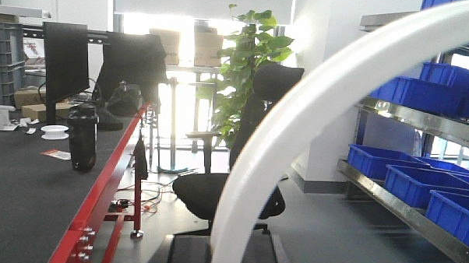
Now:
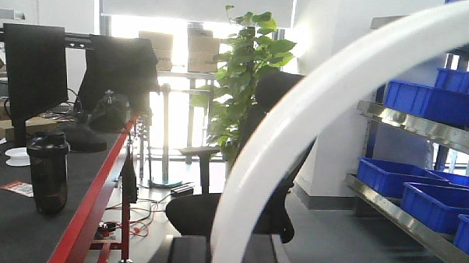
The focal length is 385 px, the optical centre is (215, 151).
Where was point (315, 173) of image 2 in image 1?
[310, 160]
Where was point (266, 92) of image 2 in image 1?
[265, 84]
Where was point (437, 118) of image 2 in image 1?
[419, 107]
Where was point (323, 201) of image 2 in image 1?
[320, 187]
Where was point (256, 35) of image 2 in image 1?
[257, 32]
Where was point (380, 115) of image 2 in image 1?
[372, 106]
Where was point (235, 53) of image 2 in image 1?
[237, 48]
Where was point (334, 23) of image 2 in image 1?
[330, 20]
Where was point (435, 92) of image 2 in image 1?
[419, 83]
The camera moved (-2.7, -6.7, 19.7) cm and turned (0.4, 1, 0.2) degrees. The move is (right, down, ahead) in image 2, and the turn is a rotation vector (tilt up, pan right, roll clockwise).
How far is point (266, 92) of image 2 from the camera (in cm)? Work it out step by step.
Match in image 1: (265, 84)
Lens distortion: small
Corrected for the turn = (265, 84) rotated by (-0.4, -1, -0.2) degrees = (258, 87)
Shift in x = 258 - 266 = -8 px, too small to triangulate
Depth by eye ~ 203.0 cm
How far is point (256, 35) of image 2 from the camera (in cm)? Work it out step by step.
Match in image 1: (257, 32)
Lens distortion: small
Corrected for the turn = (257, 32) rotated by (-0.4, -1, -0.2) degrees = (250, 35)
Shift in x = 250 - 256 = -6 px, too small to triangulate
Depth by eye ~ 307.9 cm
